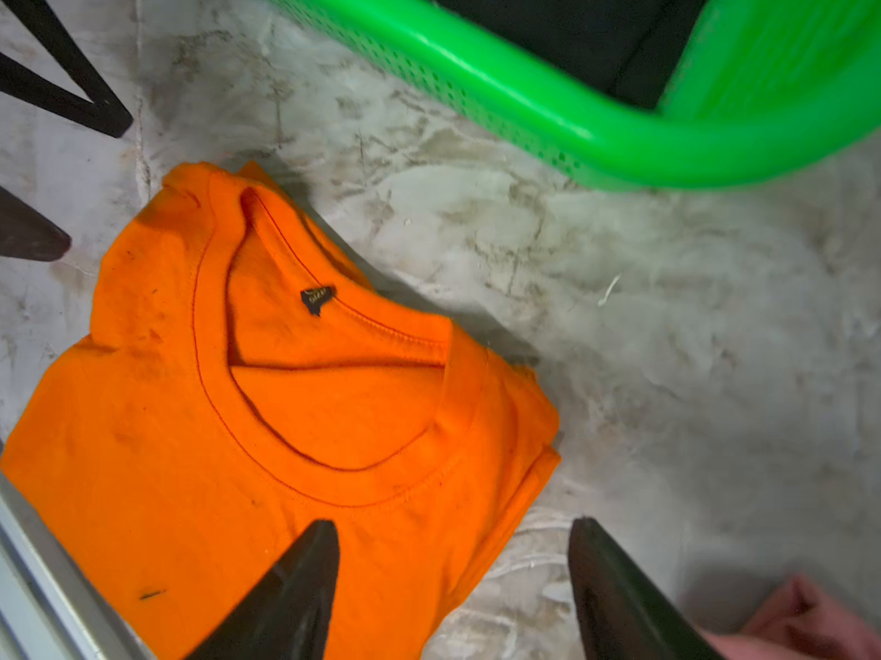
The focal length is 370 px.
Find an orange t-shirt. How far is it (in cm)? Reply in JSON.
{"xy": [231, 416], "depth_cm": 19.1}
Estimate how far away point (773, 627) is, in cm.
15.3
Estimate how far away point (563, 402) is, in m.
0.184
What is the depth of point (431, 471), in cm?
17.0
